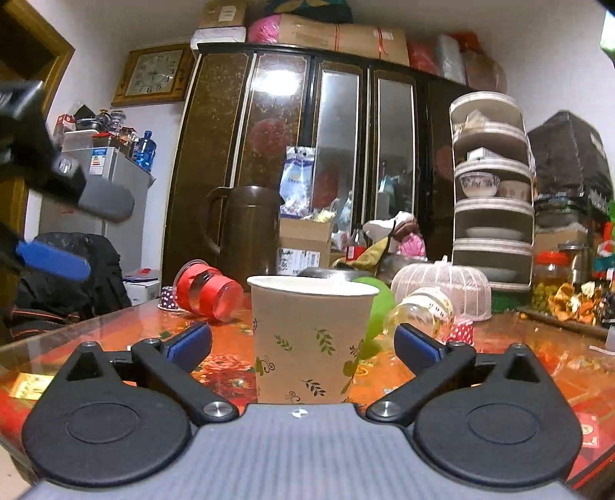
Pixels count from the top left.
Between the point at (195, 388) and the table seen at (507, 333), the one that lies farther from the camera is the table seen at (507, 333).
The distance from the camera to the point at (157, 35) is 1587 millimetres.
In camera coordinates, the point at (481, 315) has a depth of 436 millimetres.
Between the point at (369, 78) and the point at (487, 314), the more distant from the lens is the point at (369, 78).
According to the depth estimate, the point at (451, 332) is 295 millimetres from the camera.
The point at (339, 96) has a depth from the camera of 1327 millimetres.
